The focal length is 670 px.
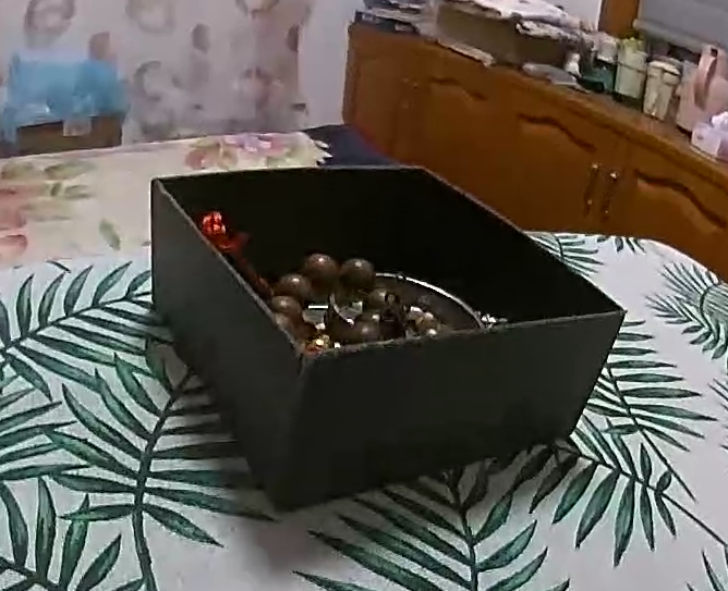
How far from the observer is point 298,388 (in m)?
0.16

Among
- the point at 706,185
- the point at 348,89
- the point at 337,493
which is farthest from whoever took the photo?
the point at 348,89

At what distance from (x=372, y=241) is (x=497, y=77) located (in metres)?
1.61

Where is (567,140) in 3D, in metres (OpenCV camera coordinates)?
(0.510, -0.399, 1.588)

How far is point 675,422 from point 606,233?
1.33 m

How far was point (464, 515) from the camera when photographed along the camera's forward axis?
7.91 inches

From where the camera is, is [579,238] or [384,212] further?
[579,238]

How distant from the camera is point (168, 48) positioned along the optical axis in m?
1.96

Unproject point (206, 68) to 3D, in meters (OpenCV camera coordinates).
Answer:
(-0.451, -0.747, 2.037)

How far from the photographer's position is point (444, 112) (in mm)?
1952

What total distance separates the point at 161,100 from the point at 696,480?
2044 mm

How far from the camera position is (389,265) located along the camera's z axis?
12.47 inches

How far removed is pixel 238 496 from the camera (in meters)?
0.19

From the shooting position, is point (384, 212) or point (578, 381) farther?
point (384, 212)

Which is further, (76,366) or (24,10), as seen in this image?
(24,10)

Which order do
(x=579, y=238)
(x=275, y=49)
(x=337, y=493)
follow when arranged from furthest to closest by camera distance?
(x=275, y=49) > (x=579, y=238) > (x=337, y=493)

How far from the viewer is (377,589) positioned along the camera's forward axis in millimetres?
168

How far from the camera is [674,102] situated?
5.244 ft

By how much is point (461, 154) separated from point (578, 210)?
17.49 inches

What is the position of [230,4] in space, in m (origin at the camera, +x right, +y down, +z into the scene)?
(-0.355, -0.947, 1.985)

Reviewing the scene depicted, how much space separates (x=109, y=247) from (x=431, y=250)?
0.75 metres

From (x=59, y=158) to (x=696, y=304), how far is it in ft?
3.82

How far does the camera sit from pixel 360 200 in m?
0.30
